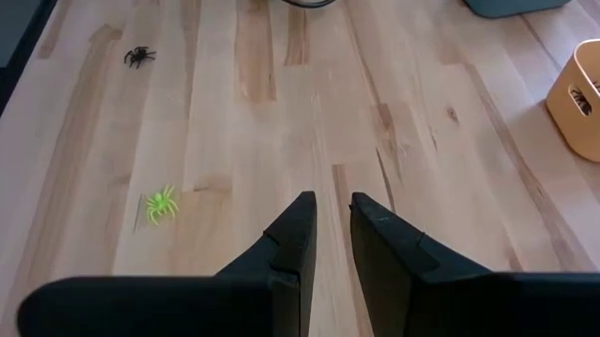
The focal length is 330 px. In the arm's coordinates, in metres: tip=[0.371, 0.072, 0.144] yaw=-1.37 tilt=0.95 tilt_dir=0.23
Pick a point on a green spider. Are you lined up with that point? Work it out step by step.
Green spider: at (161, 205)
Where the gripper would land, going straight down: (332, 296)
Error right in the image: about -0.139 m
Error up in the image: about 0.070 m
Image right, in the arm's axes = (cos(yaw), sin(yaw)) = (cos(-1.37), sin(-1.37)) = (0.199, -0.980)
Image up, in the arm's axes = (-sin(yaw), cos(yaw)) = (0.980, 0.199)
Move = error right * image right + error up * image up = -0.139 * (0.199, -0.980) + 0.070 * (0.980, 0.199) = (0.041, 0.150) m
Target = tip + move = (0.371, 0.072) + (0.041, 0.150) = (0.412, 0.222) m
Distance to move = sqrt(0.041^2 + 0.150^2) = 0.156 m
Lined up (within 0.02 m)? 0.156 >= 0.02, so no
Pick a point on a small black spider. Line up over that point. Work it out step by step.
Small black spider: at (139, 54)
Where the gripper would land, going straight down: (332, 296)
Error right in the image: about -0.207 m
Error up in the image: about 0.252 m
Image right, in the arm's axes = (cos(yaw), sin(yaw)) = (cos(-1.37), sin(-1.37)) = (0.199, -0.980)
Image up, in the arm's axes = (-sin(yaw), cos(yaw)) = (0.980, 0.199)
Move = error right * image right + error up * image up = -0.207 * (0.199, -0.980) + 0.252 * (0.980, 0.199) = (0.206, 0.253) m
Target = tip + move = (0.371, 0.072) + (0.206, 0.253) = (0.577, 0.325) m
Distance to move = sqrt(0.206^2 + 0.253^2) = 0.326 m
Lined up before the move (within 0.02 m)? 0.326 >= 0.02, so no
